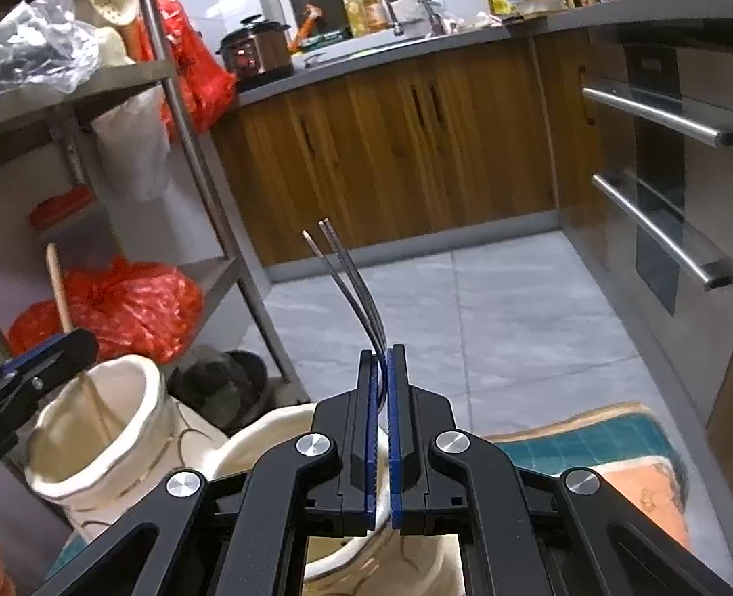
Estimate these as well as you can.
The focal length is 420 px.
So which is further, the surface at (346, 98) or the surface at (445, 233)?

The surface at (445, 233) is further.

What's the camera depth reading for the steel shelf rack at (168, 70)?

Somewhere near 64.2 cm.

Compare the surface at (174, 420) with the surface at (50, 124): which one is closer to the camera?

Pretty sure it's the surface at (174, 420).

